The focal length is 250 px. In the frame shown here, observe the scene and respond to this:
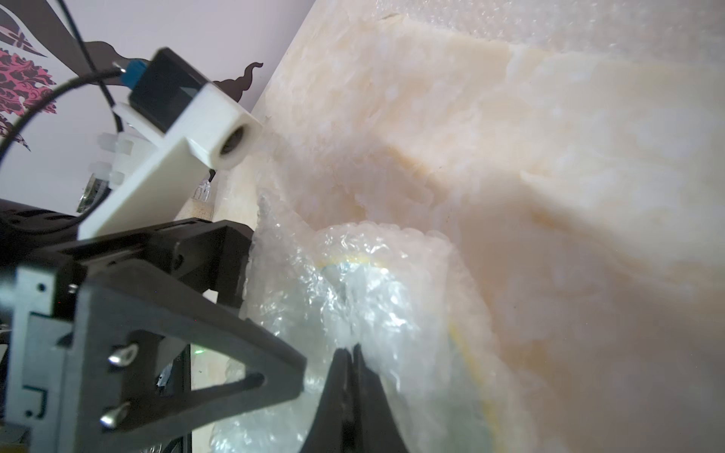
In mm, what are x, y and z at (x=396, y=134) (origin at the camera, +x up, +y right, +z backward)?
(64, 34, -206)

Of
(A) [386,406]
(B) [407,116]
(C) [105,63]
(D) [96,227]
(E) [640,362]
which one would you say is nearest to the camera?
(A) [386,406]

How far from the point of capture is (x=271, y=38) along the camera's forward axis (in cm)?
48.1

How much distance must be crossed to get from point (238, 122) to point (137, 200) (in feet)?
0.19

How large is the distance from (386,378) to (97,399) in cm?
9.7

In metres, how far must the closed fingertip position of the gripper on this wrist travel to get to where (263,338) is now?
0.04

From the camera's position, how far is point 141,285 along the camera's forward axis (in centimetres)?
8.8

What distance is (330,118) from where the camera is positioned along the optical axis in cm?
28.4

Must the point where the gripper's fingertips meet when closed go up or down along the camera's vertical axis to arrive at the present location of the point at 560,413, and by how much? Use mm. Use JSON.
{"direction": "down", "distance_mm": 21}

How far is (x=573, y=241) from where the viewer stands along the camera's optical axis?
113 millimetres

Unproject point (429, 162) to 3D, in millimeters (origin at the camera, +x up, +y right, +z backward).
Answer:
(37, 52, -176)

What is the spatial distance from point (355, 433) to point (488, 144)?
5.93 inches

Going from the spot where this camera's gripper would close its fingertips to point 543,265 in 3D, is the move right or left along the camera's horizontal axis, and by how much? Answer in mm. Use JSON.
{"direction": "right", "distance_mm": 87}

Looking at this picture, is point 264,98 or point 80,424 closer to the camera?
point 80,424

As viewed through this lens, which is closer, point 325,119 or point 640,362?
point 640,362

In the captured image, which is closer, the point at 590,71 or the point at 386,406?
the point at 386,406

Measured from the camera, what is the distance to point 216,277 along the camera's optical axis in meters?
0.17

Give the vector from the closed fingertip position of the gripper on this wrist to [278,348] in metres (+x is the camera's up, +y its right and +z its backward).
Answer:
(0.001, -0.032, -0.009)

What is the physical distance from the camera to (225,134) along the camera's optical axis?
11.7cm

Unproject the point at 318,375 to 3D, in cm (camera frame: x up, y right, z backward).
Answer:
(-6.3, -1.6, -11.0)

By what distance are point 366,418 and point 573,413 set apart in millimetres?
92

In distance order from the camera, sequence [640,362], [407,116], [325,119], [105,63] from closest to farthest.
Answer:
[640,362], [407,116], [325,119], [105,63]

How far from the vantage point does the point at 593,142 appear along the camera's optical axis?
11.8 centimetres

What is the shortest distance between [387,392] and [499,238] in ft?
0.30

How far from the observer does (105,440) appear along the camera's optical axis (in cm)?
8.7

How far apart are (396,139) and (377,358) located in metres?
0.16

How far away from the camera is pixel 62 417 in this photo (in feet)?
0.27
